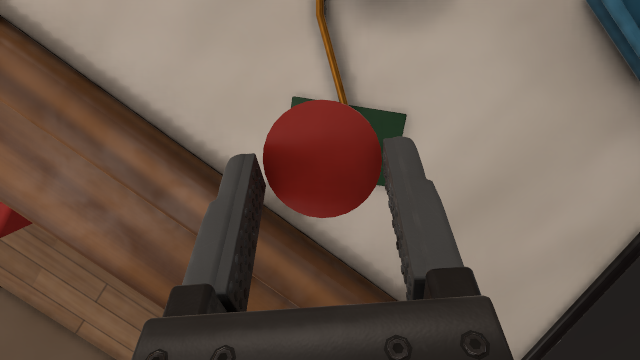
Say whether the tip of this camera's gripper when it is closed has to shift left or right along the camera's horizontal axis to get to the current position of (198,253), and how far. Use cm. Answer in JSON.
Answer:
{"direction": "left", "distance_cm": 3.3}

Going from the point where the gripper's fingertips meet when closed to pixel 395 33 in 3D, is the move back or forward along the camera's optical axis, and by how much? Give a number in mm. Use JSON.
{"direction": "forward", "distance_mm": 128}

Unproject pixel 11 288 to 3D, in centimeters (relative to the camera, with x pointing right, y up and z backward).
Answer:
(-114.2, -40.2, -131.0)

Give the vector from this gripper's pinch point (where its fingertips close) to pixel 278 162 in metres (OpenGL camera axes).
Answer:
(-0.016, 0.000, -0.002)

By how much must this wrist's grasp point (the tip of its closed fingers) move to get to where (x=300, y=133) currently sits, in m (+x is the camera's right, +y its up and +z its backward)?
(-0.008, 0.011, 0.002)

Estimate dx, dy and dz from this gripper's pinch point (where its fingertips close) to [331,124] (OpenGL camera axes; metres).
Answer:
(0.004, 0.014, 0.004)

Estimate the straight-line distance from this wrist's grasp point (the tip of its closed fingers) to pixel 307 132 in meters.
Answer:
0.01

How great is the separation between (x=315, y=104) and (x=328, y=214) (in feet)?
0.14

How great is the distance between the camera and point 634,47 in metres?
0.23

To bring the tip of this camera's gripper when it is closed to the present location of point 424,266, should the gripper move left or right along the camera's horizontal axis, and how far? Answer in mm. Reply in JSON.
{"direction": "right", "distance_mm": 24}

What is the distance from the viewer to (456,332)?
2.45 inches

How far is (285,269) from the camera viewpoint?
29.4 cm

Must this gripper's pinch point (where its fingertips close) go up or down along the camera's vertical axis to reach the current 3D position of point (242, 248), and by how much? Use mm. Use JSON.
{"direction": "down", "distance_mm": 26}

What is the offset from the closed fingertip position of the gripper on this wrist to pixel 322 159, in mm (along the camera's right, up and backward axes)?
(0, 1, 1)

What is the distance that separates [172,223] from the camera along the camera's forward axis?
33.0 centimetres

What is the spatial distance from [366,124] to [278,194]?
42mm

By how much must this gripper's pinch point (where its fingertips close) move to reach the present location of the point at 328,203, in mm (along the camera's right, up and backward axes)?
(3, -15, -3)

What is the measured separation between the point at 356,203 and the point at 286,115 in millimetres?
41

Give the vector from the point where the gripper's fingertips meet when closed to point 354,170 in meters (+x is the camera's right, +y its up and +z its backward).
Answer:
(0.012, -0.003, 0.001)

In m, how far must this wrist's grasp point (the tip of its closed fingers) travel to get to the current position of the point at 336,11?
0.17
